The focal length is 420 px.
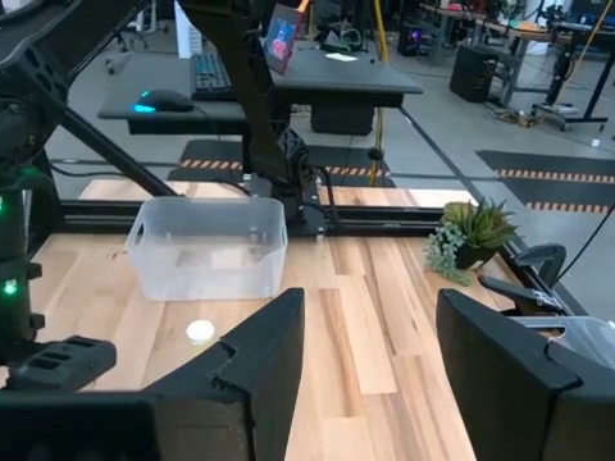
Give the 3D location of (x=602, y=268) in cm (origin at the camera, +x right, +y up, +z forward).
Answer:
(167.5, -21.4, 222.6)

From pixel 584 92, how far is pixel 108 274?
575.3 cm

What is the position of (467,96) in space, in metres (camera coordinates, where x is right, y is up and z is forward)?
(1.938, 1.623, 4.912)

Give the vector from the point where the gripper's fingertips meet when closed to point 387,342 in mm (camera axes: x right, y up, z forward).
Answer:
(82, -121, 404)

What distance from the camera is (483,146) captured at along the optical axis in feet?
11.927

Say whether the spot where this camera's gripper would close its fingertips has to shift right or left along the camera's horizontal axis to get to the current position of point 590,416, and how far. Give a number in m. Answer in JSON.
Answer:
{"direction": "right", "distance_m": 0.018}

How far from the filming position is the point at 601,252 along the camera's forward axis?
7.715ft

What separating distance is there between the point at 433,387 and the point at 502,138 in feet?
13.099

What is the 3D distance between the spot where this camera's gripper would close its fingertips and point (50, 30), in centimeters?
30.3

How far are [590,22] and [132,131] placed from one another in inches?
194.17

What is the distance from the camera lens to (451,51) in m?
5.919

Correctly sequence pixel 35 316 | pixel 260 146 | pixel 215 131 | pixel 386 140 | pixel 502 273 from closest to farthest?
pixel 35 316 < pixel 260 146 < pixel 502 273 < pixel 215 131 < pixel 386 140

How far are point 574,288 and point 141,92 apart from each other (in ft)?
7.065

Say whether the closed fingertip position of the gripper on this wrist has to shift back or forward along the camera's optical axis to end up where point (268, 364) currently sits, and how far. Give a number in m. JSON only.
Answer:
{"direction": "back", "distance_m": 0.040}

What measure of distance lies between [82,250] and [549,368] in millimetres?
674

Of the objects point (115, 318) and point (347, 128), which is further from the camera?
point (347, 128)

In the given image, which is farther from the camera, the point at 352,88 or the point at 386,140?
the point at 386,140

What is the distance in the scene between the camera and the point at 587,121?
429.5 cm

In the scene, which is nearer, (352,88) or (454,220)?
(454,220)

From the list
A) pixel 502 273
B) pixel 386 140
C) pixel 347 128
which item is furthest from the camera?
pixel 386 140

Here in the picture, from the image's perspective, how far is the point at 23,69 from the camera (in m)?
0.267

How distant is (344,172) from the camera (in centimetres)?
282.9

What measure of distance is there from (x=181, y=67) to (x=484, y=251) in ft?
3.644

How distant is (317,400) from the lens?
440 millimetres

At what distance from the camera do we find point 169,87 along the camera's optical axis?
44.34 inches

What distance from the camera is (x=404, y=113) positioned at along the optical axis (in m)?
4.214

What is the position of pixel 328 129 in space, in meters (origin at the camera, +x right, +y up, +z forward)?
(0.179, 0.817, 3.388)
